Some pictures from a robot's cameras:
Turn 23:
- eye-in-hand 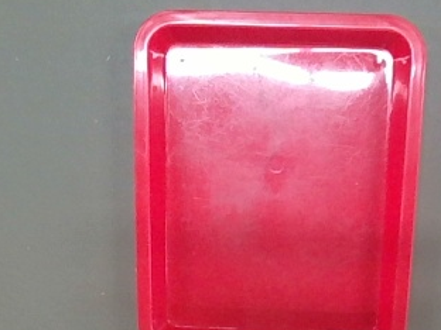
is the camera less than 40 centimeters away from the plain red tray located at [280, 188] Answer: No.
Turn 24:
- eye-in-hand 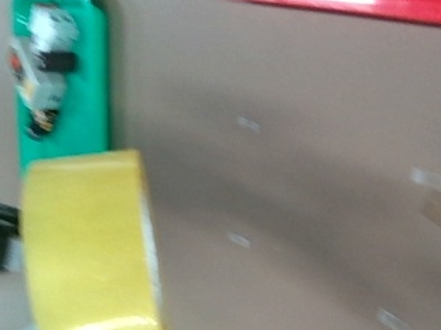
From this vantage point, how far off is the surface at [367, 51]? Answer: Approx. 45.0 centimeters.
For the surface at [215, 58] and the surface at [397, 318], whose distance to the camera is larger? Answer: The surface at [215, 58].
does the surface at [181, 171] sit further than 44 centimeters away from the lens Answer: Yes.
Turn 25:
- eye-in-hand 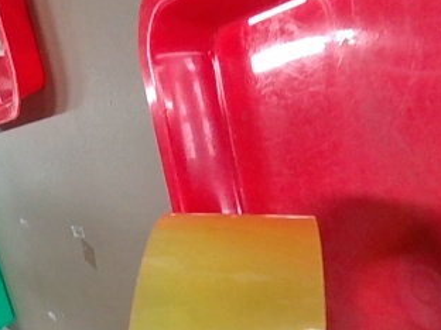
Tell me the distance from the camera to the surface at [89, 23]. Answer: Approx. 39.2 centimeters.
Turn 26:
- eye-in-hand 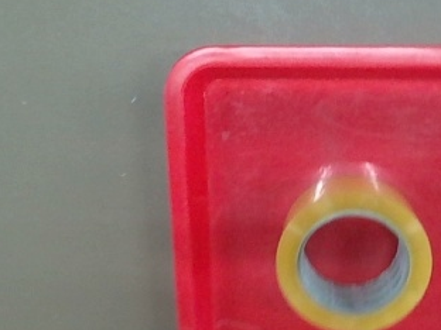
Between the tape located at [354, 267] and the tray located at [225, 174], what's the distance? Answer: Approx. 12.9 centimeters.
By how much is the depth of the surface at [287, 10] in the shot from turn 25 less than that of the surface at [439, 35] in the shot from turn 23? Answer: 29.0 centimeters.
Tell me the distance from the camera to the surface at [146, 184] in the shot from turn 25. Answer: Approx. 37.7 centimeters.
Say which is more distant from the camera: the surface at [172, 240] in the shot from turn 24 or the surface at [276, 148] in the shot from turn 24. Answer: The surface at [172, 240] in the shot from turn 24.
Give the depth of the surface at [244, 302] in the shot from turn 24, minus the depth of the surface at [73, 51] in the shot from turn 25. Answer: 17.6 centimeters.
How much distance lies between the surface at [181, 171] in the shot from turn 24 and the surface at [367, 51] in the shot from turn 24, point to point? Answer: Approx. 29.3 centimeters.
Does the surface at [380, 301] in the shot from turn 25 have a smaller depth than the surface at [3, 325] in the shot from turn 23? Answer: Yes.
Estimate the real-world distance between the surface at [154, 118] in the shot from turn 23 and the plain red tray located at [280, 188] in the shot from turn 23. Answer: Approx. 13.8 centimeters.
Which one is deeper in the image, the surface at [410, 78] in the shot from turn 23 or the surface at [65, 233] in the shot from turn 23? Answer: The surface at [65, 233] in the shot from turn 23.
